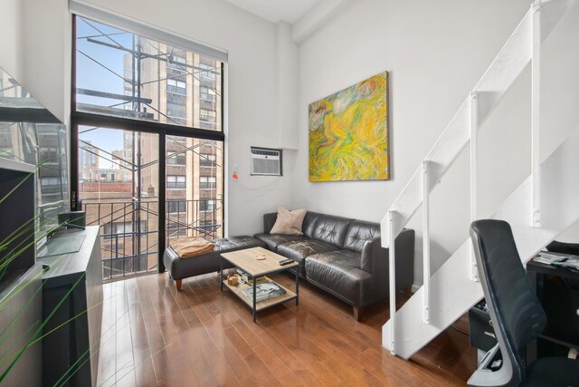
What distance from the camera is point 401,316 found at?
5.63ft

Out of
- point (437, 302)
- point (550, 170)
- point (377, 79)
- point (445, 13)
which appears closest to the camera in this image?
point (550, 170)

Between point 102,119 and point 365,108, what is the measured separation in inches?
131

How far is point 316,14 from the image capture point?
3768 mm

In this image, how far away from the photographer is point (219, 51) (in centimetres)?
372

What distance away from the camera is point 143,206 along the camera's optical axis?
3.29 meters

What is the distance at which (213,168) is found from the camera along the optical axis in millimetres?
3943

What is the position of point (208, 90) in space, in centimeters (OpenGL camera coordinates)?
(-131, 166, -386)

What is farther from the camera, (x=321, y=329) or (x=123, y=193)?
(x=123, y=193)

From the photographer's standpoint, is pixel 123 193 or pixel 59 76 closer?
pixel 59 76

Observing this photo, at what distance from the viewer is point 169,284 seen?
2.93 metres

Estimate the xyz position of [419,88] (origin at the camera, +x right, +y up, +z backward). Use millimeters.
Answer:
(1448, 1170, -2668)

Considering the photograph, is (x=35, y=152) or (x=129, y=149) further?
(x=129, y=149)

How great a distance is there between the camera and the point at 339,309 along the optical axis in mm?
2389

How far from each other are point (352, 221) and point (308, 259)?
0.92 meters

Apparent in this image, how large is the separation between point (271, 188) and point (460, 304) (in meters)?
3.31

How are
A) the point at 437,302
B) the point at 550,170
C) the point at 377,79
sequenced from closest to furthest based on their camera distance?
the point at 550,170 < the point at 437,302 < the point at 377,79

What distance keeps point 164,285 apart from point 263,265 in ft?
4.63

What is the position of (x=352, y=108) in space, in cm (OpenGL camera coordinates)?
(88, 119, -336)

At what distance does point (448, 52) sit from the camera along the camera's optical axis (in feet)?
8.02

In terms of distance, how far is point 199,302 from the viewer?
2.50 m

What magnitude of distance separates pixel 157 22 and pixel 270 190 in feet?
9.45

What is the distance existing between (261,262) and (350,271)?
897mm
